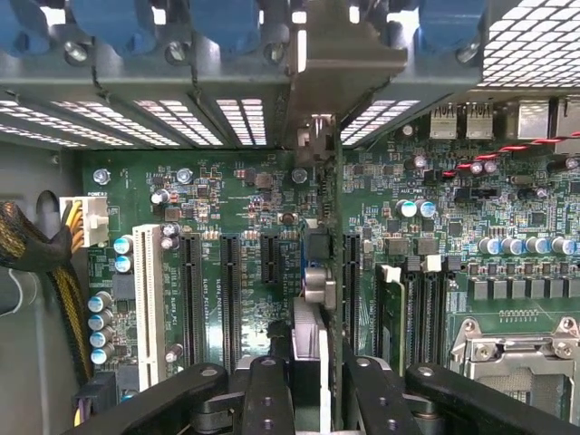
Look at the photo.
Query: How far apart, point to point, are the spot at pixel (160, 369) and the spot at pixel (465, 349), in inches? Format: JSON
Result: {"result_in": 6.4}
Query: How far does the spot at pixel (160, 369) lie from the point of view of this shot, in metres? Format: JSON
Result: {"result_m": 0.180}
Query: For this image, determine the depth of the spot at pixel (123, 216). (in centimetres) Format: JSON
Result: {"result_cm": 18.2}
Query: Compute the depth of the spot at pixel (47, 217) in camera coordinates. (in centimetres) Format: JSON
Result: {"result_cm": 16.4}
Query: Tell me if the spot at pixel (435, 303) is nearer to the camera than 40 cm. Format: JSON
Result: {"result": true}
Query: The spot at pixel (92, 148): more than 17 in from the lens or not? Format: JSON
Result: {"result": false}
